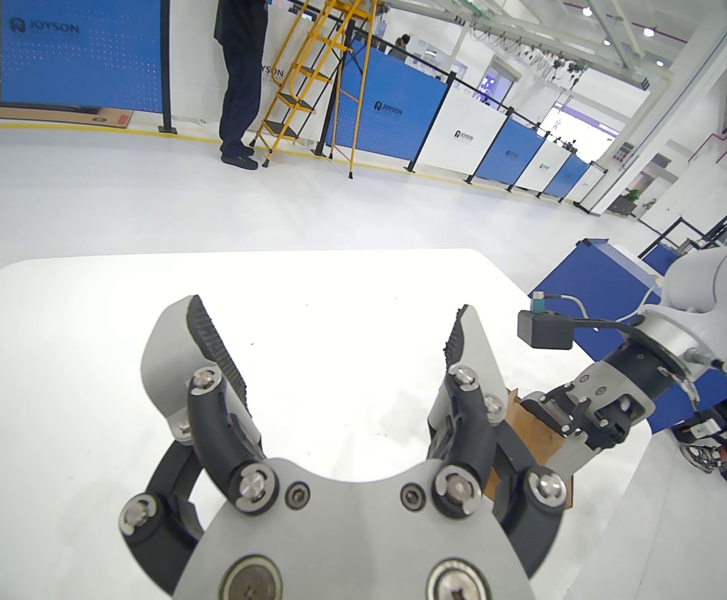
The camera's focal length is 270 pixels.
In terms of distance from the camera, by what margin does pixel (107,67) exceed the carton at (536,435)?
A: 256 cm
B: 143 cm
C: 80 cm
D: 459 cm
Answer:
B
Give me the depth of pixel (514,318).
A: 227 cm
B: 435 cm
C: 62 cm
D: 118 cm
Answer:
C
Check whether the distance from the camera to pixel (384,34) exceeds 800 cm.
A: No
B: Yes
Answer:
A
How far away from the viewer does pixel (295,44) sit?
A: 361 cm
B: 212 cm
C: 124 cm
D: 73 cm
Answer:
B
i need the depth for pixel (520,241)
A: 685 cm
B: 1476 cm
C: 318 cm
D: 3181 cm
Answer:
C
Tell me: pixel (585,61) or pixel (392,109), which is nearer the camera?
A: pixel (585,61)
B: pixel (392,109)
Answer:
B
